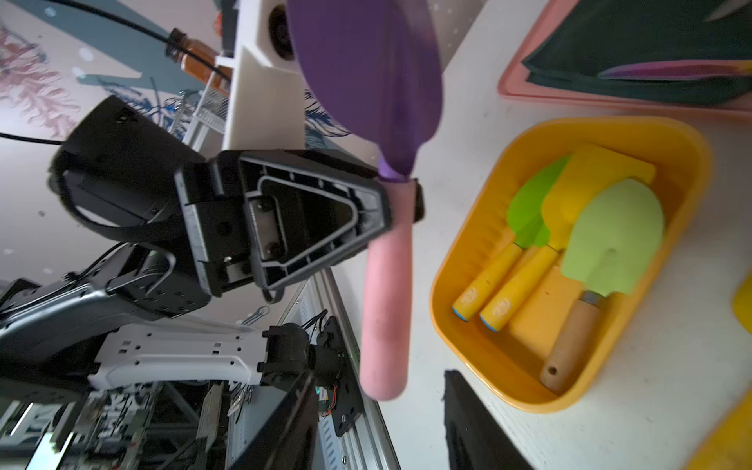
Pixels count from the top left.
Question: Next: overall length of the pink handle near (387, 296).
Answer: Approximately 3.5 in.

Question: What would you say the width of the pink handle near (387, 296) is?
Answer: I'd put it at 0.8 in.

Question: Need the closer of the wooden handle near (562, 364) and the pink handle near (387, 296) to the camera.
Answer: the pink handle

Question: Give me the depth of the shovel near (617, 232).
Answer: Estimated at 9.2 in.

